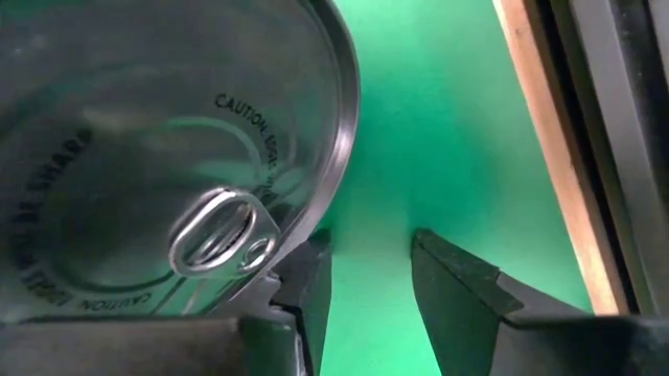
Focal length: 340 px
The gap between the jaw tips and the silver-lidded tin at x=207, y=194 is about 5.2 centimeters.
